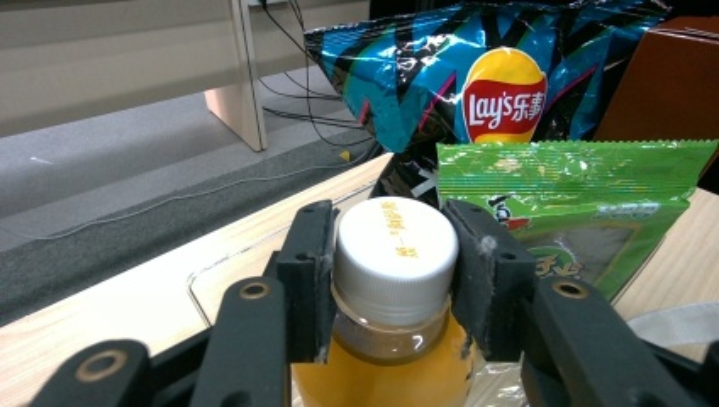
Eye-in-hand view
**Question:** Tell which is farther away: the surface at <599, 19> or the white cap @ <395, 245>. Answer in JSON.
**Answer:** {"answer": "surface at <599, 19>"}

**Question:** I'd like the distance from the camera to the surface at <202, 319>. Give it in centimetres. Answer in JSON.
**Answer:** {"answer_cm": 26.4}

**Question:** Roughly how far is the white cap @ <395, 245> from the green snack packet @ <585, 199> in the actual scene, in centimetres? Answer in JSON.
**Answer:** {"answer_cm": 11.9}

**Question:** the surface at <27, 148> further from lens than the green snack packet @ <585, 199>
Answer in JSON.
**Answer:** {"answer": true}

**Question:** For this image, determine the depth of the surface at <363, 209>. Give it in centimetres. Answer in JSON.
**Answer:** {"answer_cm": 8.7}

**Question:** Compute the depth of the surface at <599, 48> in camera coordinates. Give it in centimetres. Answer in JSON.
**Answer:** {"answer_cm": 18.3}

